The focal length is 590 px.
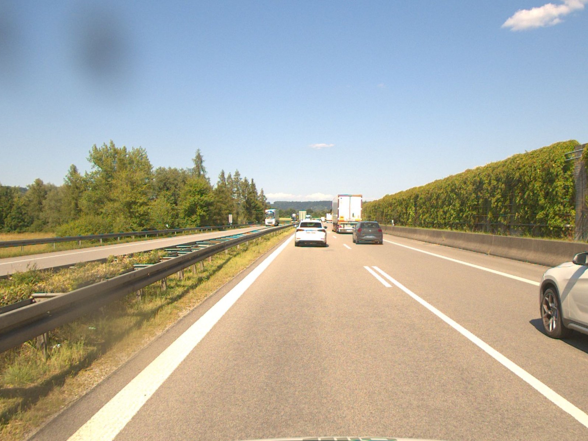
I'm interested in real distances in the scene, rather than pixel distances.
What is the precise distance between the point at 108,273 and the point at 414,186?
52.6 meters

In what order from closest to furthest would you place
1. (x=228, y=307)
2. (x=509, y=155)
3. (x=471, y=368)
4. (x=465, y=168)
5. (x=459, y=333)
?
(x=471, y=368), (x=459, y=333), (x=228, y=307), (x=509, y=155), (x=465, y=168)

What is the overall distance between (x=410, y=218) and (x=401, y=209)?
6.86 m

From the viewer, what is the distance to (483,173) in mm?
34414

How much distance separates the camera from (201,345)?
23.3 feet

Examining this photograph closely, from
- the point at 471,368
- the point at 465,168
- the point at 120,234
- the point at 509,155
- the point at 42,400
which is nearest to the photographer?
the point at 42,400

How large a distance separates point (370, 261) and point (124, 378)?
638 inches

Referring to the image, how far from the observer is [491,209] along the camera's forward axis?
111 ft

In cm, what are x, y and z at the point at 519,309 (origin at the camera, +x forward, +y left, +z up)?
(996, -384, -144)

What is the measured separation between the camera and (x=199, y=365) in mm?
6138

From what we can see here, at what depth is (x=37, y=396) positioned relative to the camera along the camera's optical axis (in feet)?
16.6

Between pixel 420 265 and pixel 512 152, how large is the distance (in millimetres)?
13442

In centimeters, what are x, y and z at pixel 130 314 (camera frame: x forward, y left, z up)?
(901, 245, -135)

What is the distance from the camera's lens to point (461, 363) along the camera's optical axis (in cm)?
616

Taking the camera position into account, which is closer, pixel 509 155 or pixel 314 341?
pixel 314 341

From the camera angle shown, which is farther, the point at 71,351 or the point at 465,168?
the point at 465,168

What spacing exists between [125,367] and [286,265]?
12.8 metres

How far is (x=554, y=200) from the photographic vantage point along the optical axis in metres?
24.6

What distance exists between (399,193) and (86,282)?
6304 cm

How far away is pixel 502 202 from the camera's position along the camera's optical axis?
104ft

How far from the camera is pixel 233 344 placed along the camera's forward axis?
7201 millimetres

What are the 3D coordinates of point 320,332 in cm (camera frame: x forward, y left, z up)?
(792, -36, -142)
